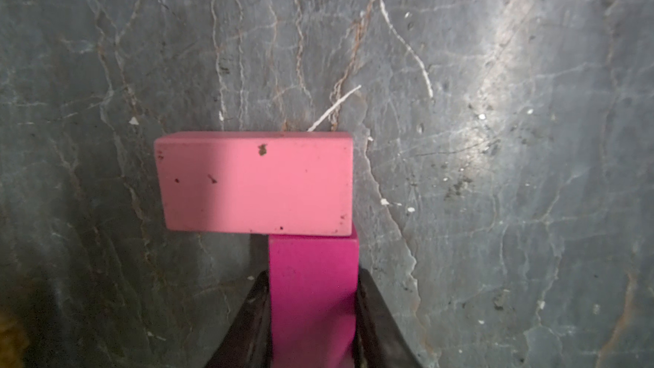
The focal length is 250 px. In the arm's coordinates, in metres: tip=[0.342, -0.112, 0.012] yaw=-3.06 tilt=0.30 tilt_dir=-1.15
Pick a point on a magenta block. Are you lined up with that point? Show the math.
Magenta block: pixel (313, 321)
Spot straight below the gripper: (314, 289)
Error right in the picture ≈ 0.002 m
Error up in the picture ≈ 0.007 m (as if seen from straight overhead; perspective puts the point's pixel below the landing spot)
Picture right, in the arm's axes = (cos(yaw), sin(yaw)) = (cos(-3.06), sin(-3.06)) = (-0.997, -0.082)
Picture up, in the arm's axes = (-sin(yaw), cos(yaw)) = (0.082, -0.997)
Move = error right * picture right + error up * picture up = 0.002 * (-0.997, -0.082) + 0.007 * (0.082, -0.997) = (-0.001, -0.007) m
New position = tip + move = (0.342, -0.112) + (-0.001, -0.007) = (0.341, -0.119) m
Length of the move = sqrt((-0.001)^2 + (-0.007)^2) = 0.007 m
Lined up (within 0.02 m)? 0.007 < 0.02, so yes
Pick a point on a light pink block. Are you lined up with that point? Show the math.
Light pink block: pixel (255, 184)
Spot straight below the gripper: (314, 289)
Error right in the picture ≈ -0.014 m
Error up in the picture ≈ 0.045 m
Picture right, in the arm's axes = (cos(yaw), sin(yaw)) = (cos(-3.06), sin(-3.06)) = (-0.997, -0.082)
Picture up, in the arm's axes = (-sin(yaw), cos(yaw)) = (0.082, -0.997)
Move = error right * picture right + error up * picture up = -0.014 * (-0.997, -0.082) + 0.045 * (0.082, -0.997) = (0.018, -0.044) m
New position = tip + move = (0.342, -0.112) + (0.018, -0.044) = (0.360, -0.156) m
Length of the move = sqrt(0.018^2 + (-0.044)^2) = 0.048 m
Lined up (within 0.02 m)? 0.048 >= 0.02, so no
